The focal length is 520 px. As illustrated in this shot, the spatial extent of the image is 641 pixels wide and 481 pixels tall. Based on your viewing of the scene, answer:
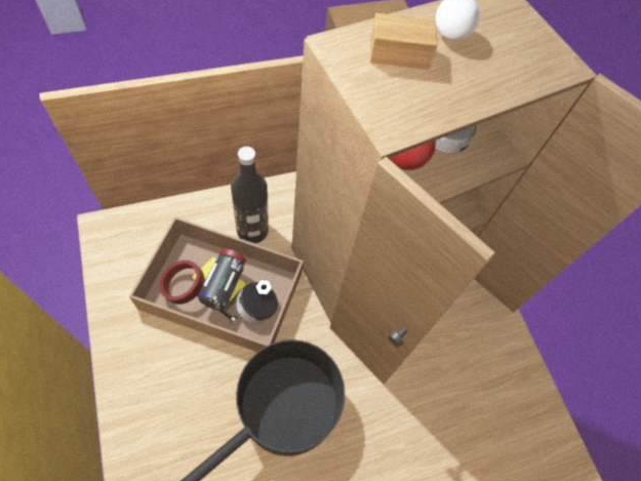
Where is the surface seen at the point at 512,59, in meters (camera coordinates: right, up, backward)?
(0.261, 0.246, -0.694)

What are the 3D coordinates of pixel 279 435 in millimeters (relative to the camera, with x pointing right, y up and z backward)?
(-80, -381, -1036)

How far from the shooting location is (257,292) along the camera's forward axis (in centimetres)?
111.7

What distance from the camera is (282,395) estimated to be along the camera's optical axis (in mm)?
1071

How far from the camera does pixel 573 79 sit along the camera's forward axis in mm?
687

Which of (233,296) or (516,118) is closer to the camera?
(516,118)

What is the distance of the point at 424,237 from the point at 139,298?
0.672 metres

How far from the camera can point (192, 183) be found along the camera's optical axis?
1.607 metres

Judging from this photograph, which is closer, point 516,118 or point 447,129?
point 447,129

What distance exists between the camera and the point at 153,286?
115.7 cm

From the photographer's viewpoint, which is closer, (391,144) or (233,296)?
(391,144)

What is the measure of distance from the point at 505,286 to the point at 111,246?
0.888 m

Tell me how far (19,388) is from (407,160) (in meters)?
1.133

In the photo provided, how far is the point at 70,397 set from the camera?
5.514ft

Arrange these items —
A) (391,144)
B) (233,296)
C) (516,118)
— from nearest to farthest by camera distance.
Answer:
(391,144), (516,118), (233,296)

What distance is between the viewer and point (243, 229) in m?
1.166

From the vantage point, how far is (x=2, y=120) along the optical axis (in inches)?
97.19

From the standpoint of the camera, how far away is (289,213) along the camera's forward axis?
127.0 cm

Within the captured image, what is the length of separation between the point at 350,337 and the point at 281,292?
19.6cm

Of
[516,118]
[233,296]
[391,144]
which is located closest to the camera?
[391,144]

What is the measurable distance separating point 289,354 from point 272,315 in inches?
3.51

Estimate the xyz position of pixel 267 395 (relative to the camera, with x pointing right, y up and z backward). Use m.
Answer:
(-0.107, -0.313, -1.069)

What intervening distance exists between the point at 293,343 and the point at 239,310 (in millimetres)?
153
